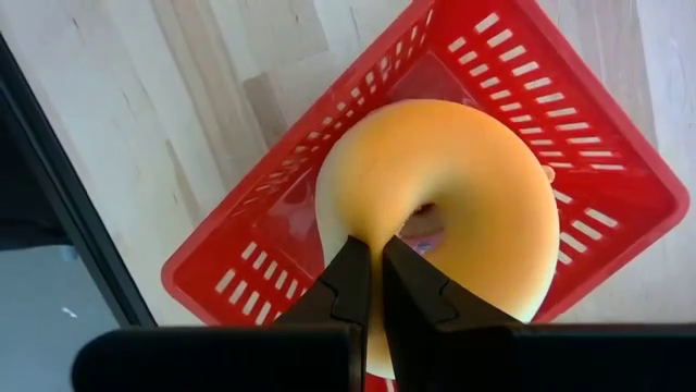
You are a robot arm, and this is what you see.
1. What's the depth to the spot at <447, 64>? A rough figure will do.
Close to 157 mm.
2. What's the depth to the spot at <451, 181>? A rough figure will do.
Close to 106 mm.
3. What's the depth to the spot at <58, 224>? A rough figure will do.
Close to 186 mm.
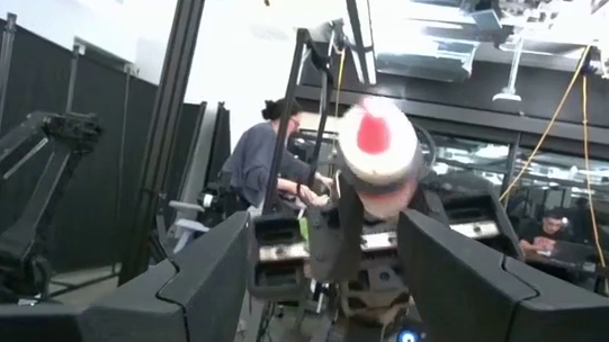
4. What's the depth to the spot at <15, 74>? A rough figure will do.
Close to 2212 mm.
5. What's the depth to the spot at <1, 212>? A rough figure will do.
Close to 2271 mm.
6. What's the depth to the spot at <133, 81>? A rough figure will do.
Close to 3201 mm.
